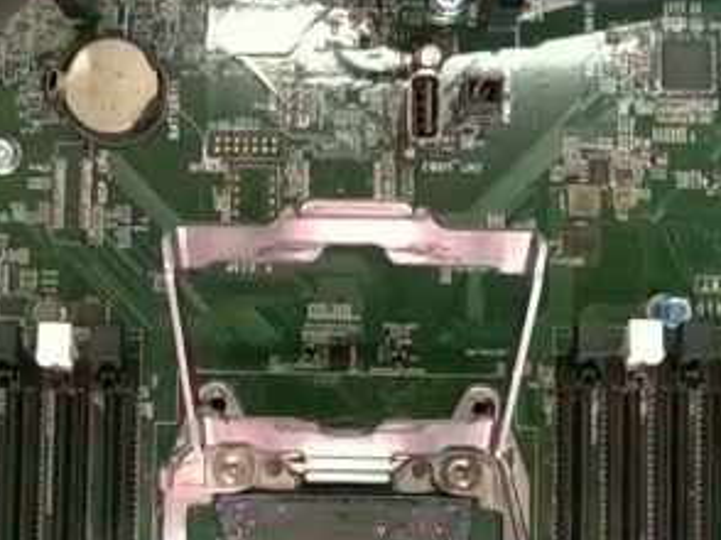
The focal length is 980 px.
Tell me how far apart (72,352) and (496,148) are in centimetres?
9.7

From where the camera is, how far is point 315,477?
19.7 centimetres

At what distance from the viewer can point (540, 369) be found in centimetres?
20.5

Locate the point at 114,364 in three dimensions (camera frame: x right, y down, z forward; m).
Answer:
(-0.048, 0.019, 0.189)

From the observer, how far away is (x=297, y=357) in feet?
0.67

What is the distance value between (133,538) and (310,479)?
3.9cm

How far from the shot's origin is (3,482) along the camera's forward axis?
197mm

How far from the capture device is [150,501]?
0.652ft

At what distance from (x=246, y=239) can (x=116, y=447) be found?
71 mm

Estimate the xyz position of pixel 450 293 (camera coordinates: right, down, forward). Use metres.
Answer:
(0.019, 0.005, 0.206)

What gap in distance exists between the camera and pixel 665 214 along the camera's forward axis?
20.9 centimetres

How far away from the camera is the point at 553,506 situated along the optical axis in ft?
0.66

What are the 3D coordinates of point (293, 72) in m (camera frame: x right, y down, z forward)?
(-0.015, -0.042, 0.209)

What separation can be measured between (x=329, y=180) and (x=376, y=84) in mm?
23

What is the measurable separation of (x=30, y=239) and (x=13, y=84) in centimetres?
3.4

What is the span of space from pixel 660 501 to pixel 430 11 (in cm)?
11.4

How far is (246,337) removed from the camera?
0.20 m

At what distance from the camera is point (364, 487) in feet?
0.65
